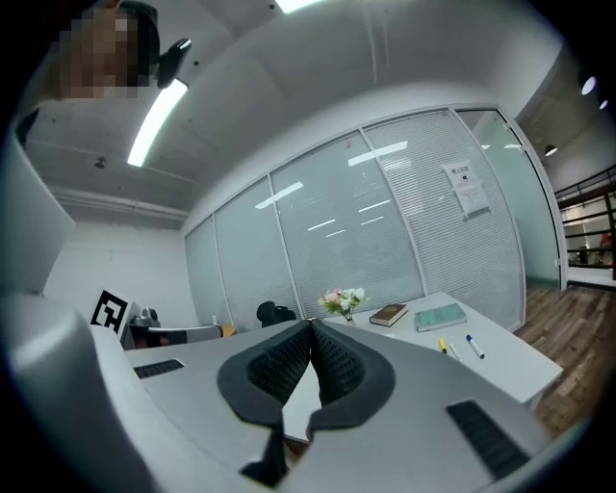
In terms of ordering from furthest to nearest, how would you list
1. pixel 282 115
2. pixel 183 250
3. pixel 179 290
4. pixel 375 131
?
pixel 183 250 → pixel 179 290 → pixel 282 115 → pixel 375 131

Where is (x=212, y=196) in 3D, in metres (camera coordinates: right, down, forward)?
(-1.594, -0.836, 2.065)

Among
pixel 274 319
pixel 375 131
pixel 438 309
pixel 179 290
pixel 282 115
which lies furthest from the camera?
pixel 179 290

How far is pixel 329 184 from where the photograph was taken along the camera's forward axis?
4.382ft

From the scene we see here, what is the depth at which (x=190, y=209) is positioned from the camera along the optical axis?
2377 millimetres

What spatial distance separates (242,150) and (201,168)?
128.7cm

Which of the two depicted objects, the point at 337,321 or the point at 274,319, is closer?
the point at 274,319

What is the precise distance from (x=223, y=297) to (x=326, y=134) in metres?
2.440

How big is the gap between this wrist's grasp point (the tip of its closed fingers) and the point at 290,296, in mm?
1400

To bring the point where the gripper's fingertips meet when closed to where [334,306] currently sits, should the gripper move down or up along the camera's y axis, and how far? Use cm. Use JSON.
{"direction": "down", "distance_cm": 27.5}

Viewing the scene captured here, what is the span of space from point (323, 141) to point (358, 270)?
1.367 m

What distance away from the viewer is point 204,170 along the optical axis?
7.468 ft

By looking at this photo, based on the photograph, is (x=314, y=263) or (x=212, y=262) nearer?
(x=314, y=263)

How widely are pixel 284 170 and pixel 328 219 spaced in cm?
80.6

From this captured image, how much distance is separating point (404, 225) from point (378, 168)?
22.76 inches

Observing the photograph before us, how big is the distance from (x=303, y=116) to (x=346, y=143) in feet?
2.600

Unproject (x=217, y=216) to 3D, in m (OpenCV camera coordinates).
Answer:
(-1.395, -0.478, 1.965)

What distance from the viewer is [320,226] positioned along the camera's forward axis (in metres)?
1.349

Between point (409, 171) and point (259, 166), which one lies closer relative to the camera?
point (409, 171)

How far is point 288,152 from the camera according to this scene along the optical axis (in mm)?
1538

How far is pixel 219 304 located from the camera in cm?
184.9

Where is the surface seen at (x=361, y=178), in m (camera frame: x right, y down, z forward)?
(0.479, -0.635, 1.220)

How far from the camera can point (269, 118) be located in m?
1.722

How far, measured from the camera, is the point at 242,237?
5.642 feet

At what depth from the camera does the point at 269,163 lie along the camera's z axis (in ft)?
5.375

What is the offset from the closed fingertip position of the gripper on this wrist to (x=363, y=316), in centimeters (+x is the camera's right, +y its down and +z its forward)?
(43.4, 48.8, 94.0)

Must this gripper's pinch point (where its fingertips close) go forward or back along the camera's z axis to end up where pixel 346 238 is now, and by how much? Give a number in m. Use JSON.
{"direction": "forward", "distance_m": 1.142}
